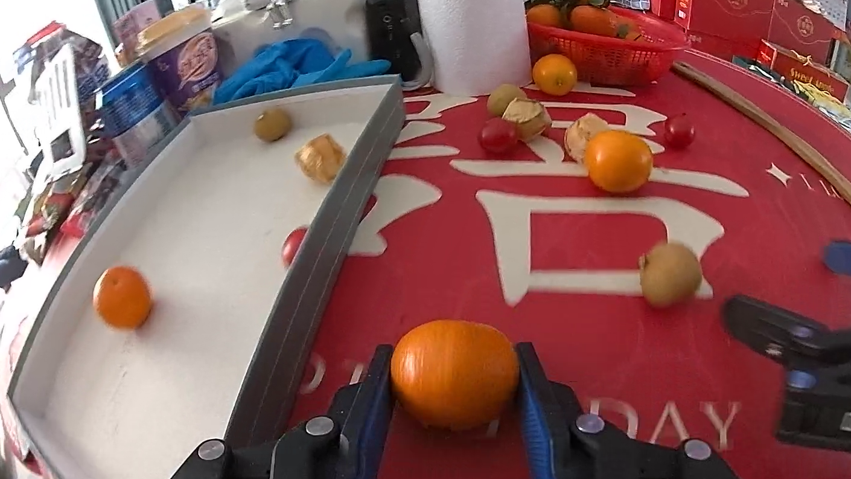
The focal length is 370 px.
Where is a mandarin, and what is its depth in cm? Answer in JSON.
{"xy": [455, 374], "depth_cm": 9.4}
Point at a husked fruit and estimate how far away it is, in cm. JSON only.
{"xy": [319, 157], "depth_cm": 18.9}
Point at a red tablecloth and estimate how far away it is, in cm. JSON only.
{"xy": [582, 321], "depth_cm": 13.6}
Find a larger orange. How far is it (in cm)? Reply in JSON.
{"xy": [618, 160], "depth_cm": 16.3}
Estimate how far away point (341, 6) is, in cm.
24.7
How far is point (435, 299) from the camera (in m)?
0.150
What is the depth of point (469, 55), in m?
0.244
